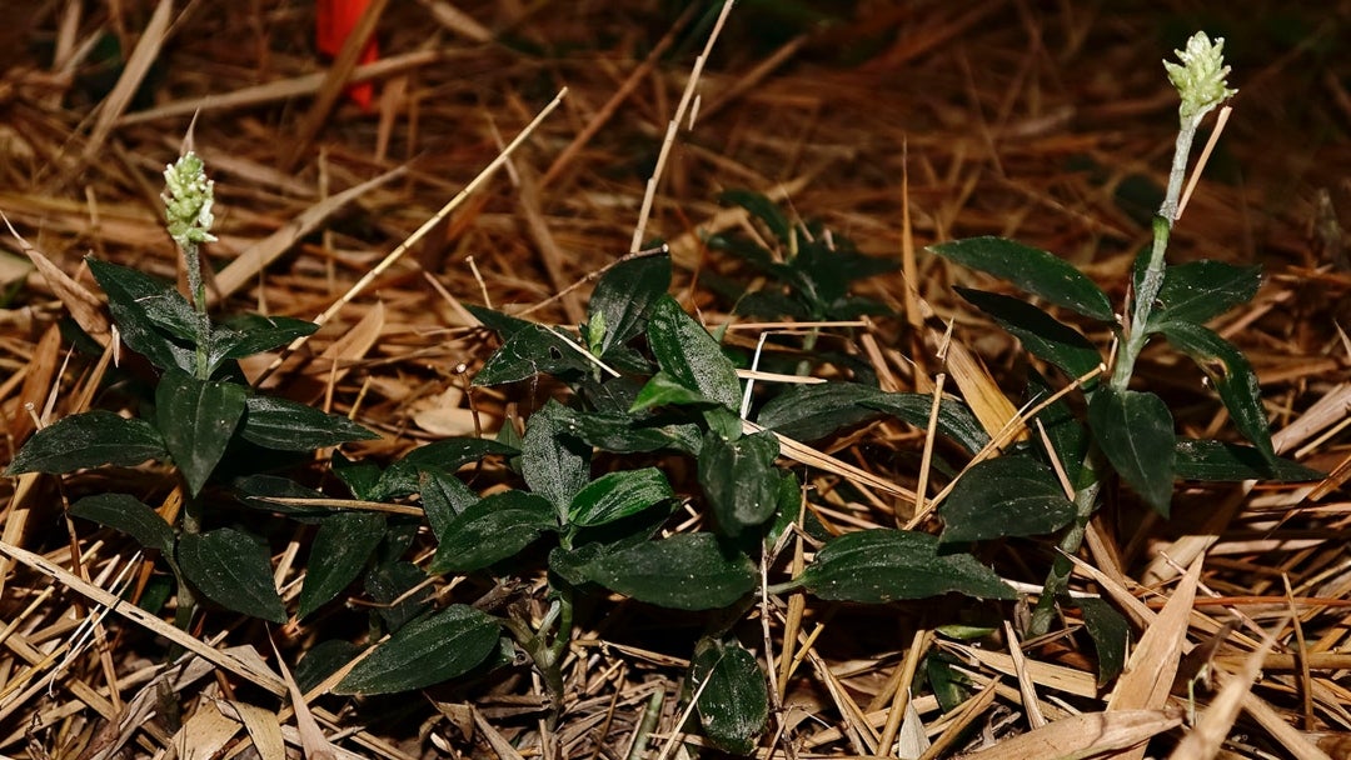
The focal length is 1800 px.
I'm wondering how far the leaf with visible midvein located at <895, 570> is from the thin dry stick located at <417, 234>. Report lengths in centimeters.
14.8 cm
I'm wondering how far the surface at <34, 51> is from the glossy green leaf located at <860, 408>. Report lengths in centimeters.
35.1 cm
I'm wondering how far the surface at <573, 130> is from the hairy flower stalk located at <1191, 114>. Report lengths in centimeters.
30.5 cm
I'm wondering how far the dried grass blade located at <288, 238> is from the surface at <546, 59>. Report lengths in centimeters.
17.0 cm
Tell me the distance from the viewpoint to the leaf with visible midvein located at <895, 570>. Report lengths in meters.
0.380 m
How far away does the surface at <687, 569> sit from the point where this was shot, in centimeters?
37.7 cm
